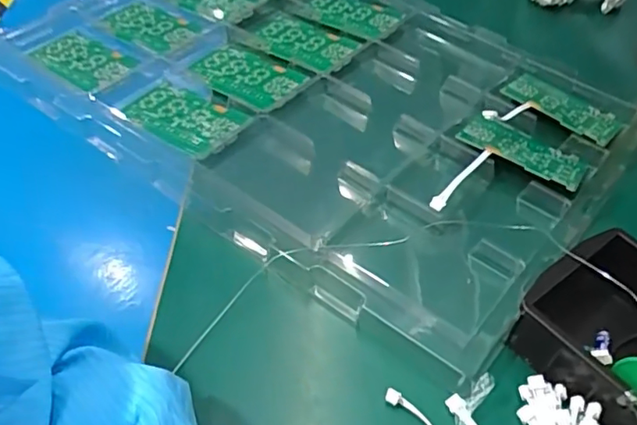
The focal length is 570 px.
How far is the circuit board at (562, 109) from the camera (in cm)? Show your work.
Endpoints: (511, 80), (617, 135)
Real size ≈ 13.8 cm
Size in the image = √((617 - 511)² + (135 - 80)²) = 119 px
Depth = focal length × real size / size in the image = 570 × 13.8 / 119 = 66.1 cm
